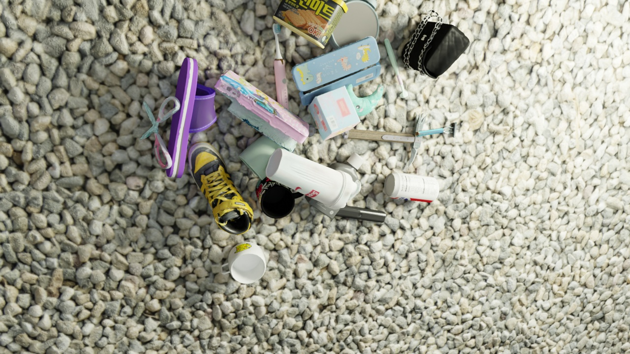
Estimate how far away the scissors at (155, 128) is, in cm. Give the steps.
Edges: (172, 96), (162, 168)
Real span across the view ≈ 15.8 cm
Span in pixels = √((172 - 162)² + (168 - 96)²) = 73 px
Focal length ≈ 450 px
Distance = focal length · real span / span in pixels = 450 · 15.8 / 73 = 97.4 cm
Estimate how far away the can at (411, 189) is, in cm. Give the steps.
Edges: (384, 184), (439, 190)
Real span across the view ≈ 14.9 cm
Span in pixels = √((439 - 384)² + (190 - 184)²) = 55 px
Distance = focal length · real span / span in pixels = 450 · 14.9 / 55 = 121.9 cm
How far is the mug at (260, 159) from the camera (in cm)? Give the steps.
Edges: (275, 142), (250, 169)
Real span across the view ≈ 8.7 cm
Span in pixels = √((275 - 250)² + (169 - 142)²) = 37 px
Distance = focal length · real span / span in pixels = 450 · 8.7 / 37 = 105.8 cm
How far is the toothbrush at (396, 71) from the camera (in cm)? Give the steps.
Edges: (387, 38), (404, 98)
Real span across the view ≈ 15.5 cm
Span in pixels = √((404 - 387)² + (98 - 38)²) = 62 px
Distance = focal length · real span / span in pixels = 450 · 15.5 / 62 = 112.5 cm
